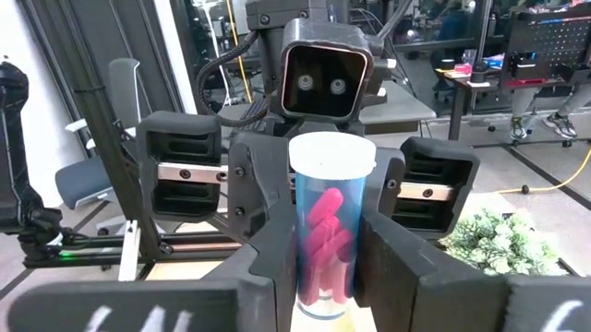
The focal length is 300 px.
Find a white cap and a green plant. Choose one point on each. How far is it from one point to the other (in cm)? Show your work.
White cap: at (331, 156), depth ≈ 8.8 cm
Green plant: at (493, 241), depth ≈ 39.6 cm
Gap in the image plane ≈ 26.8 cm
Depth gap = 39.6 - 8.8 = 30.8 cm
Straight-line distance = sqrt(gap in the image plane^2 + depth gap^2) = sqrt(26.8^2 + 30.8^2) = 40.8 cm
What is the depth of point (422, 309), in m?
0.057
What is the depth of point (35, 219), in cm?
56.4
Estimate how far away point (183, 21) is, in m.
3.108
